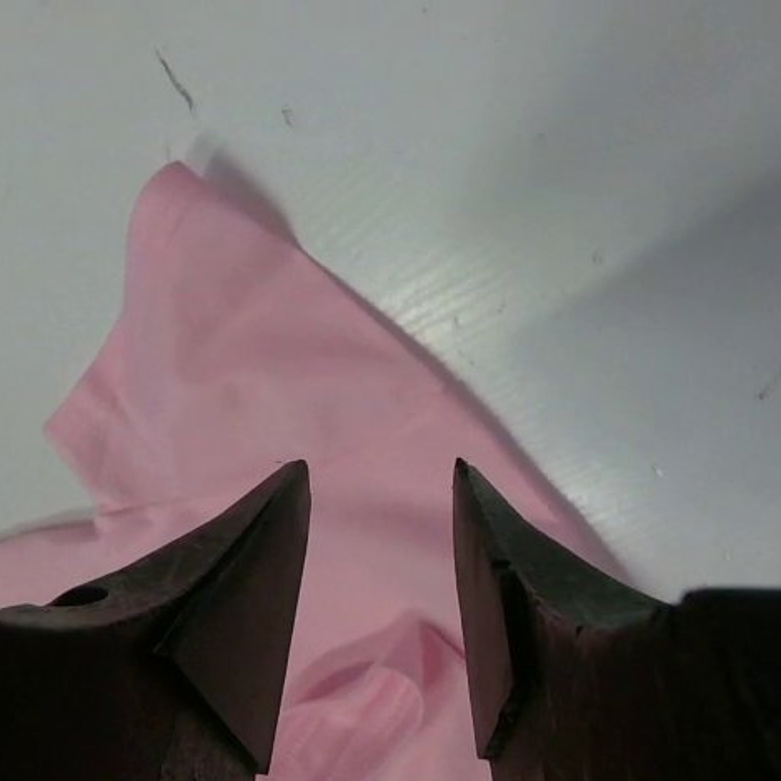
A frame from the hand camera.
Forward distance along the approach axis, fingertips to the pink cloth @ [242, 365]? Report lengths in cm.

9

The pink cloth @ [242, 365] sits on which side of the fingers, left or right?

left

